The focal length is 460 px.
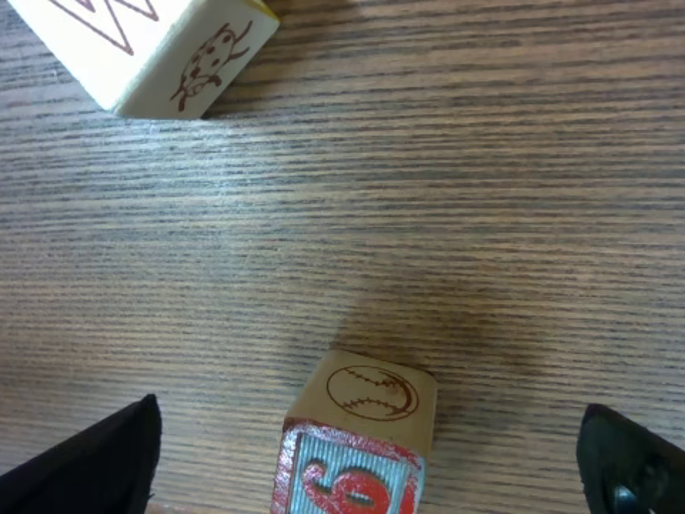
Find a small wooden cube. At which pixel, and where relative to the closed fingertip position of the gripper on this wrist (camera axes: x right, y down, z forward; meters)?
[361,430], offset (-0.002, 0.000, -0.003)

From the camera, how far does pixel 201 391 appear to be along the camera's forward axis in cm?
13.6

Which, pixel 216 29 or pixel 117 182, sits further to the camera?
pixel 117 182

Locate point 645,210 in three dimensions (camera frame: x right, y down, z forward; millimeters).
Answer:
(65, -10, 95)

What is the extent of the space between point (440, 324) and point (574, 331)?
31 mm

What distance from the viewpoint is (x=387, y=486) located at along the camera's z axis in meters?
0.09

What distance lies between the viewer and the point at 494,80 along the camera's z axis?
0.10m

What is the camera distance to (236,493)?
0.466 feet

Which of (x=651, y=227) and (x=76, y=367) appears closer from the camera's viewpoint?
(x=651, y=227)

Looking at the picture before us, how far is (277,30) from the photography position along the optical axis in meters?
0.10

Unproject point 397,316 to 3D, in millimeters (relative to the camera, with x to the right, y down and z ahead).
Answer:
(14, 15, 114)

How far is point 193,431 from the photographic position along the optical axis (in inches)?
5.52

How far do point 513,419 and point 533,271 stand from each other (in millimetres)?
38

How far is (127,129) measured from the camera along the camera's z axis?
0.396 feet

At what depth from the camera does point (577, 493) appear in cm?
11.4

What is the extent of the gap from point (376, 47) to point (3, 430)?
0.559ft

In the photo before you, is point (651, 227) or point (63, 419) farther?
point (63, 419)

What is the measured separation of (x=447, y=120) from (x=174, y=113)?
5.9cm
